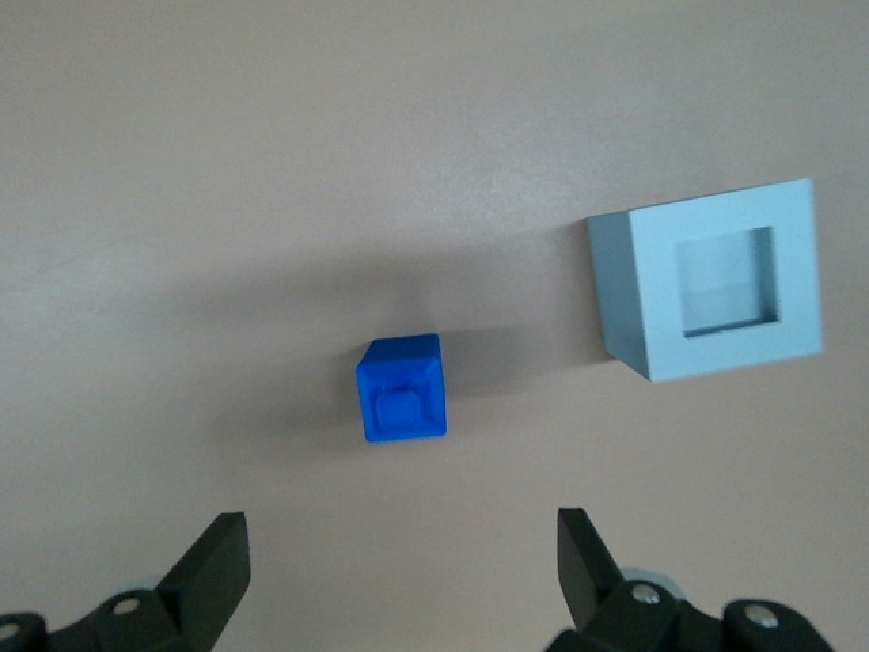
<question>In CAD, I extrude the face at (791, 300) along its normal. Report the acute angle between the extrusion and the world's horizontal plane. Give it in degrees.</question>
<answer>89</answer>
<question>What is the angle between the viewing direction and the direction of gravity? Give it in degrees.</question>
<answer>9</answer>
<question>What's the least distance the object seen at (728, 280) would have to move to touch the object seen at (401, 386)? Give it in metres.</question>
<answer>0.102</answer>
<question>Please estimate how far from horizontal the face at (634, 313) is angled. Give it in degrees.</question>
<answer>88</answer>
